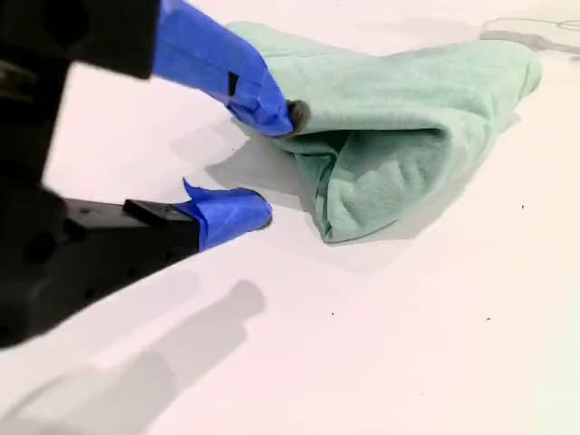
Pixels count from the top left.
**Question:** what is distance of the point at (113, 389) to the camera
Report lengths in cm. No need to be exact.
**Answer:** 13 centimetres

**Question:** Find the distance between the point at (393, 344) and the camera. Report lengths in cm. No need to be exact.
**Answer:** 15 centimetres

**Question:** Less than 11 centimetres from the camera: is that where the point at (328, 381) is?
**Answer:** no

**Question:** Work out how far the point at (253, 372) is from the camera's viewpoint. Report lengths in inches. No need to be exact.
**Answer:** 5 inches

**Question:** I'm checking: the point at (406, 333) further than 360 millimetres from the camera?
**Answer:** no

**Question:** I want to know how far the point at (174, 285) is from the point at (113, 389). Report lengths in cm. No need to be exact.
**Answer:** 5 centimetres

